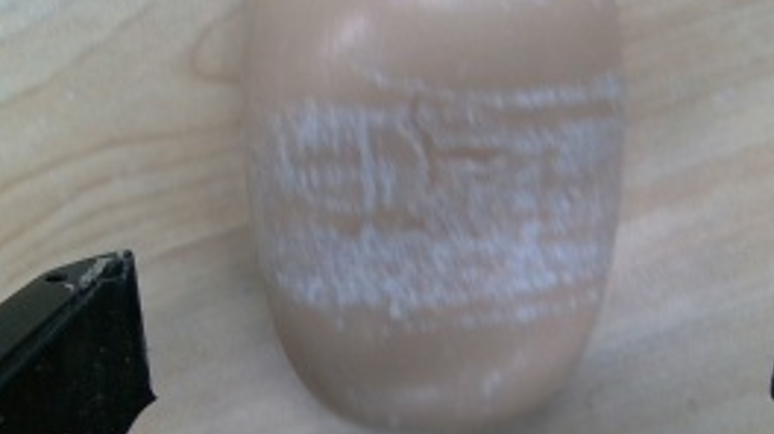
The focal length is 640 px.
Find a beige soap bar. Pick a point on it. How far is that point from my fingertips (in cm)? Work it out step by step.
Where the fingertips would meet: pixel (450, 300), depth ≈ 11.2 cm
Beige soap bar: pixel (432, 162), depth ≈ 8.8 cm
Forward = object depth − fingertip depth = 8.8 − 11.2 = -2.4 cm
Right of the fingertips ≈ -0.5 cm
Down from the fingertips ≈ -2.1 cm
Total distance = √(forward² + right² + down²) = √((-2.4)² + (-0.5)² + (-2.1)²) = 3.2 cm
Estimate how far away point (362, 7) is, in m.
0.08
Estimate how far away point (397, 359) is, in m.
0.10
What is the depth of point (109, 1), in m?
0.10
